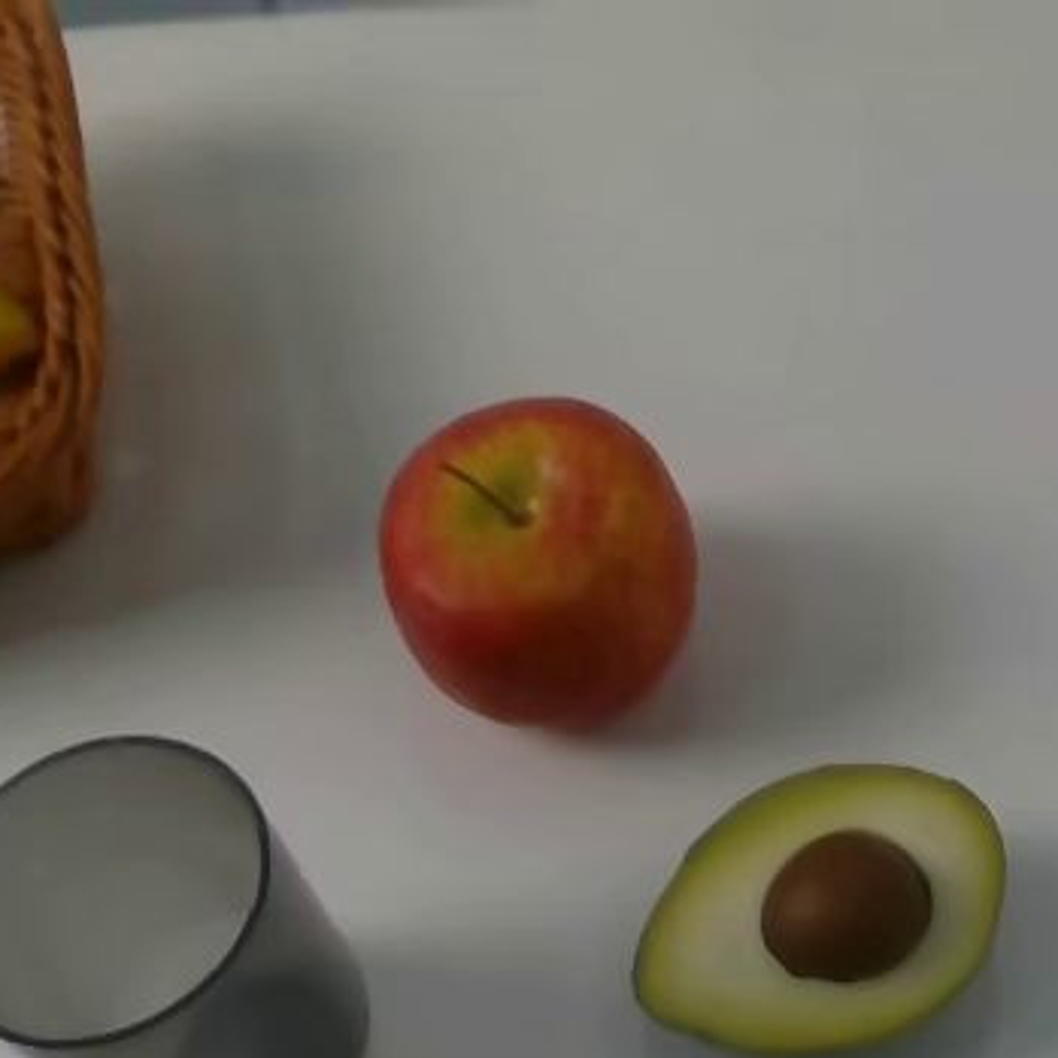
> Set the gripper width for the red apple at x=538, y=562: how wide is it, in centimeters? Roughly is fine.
Just about 8 cm.
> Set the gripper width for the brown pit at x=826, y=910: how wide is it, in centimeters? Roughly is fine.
Just about 4 cm.
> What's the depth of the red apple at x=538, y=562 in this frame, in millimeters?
Approximately 446 mm.
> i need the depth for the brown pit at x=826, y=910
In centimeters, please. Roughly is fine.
42 cm.
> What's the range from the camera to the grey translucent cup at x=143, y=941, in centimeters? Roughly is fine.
That's 44 cm.
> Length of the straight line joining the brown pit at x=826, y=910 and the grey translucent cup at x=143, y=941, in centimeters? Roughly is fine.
Somewhere around 16 cm.
